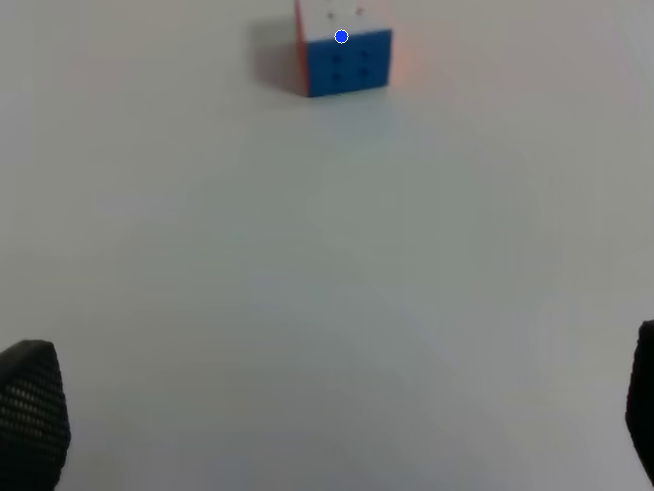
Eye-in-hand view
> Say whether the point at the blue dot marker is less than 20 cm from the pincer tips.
No
